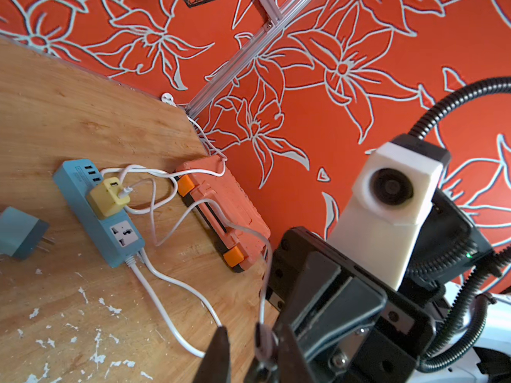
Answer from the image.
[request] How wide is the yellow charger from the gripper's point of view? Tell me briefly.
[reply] The yellow charger is approximately 0.051 m in width.
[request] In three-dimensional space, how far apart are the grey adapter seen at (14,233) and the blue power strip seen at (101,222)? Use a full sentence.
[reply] Measured point to point, the grey adapter and the blue power strip are 0.097 m apart.
